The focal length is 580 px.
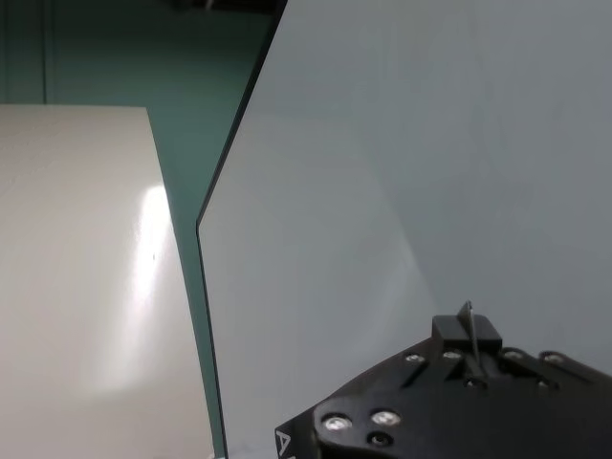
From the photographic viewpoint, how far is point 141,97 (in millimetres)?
1875

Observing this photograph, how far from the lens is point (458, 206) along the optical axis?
1.072 ft

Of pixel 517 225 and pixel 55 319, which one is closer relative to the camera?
pixel 517 225

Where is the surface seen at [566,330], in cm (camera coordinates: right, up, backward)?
(11.2, -4.2, -26.1)

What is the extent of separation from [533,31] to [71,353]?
1185 millimetres

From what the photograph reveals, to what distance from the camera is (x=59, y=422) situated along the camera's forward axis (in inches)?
44.53

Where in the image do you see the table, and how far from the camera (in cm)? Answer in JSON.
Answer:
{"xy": [430, 143], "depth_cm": 34.8}

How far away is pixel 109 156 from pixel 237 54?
716 millimetres

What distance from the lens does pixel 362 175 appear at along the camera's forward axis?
1.414 ft

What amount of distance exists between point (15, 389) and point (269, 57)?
2.964 ft

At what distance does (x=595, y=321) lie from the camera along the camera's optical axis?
247 mm

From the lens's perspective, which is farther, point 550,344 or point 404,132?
point 404,132

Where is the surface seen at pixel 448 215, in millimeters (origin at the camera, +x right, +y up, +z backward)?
(78, 13, -336)

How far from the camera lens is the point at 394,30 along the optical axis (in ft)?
1.24

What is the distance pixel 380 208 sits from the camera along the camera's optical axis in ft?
1.35

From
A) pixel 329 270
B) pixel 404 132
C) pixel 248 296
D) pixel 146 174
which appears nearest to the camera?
pixel 404 132

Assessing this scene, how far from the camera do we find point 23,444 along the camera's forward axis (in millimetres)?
1085

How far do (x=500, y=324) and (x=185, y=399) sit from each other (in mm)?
1058
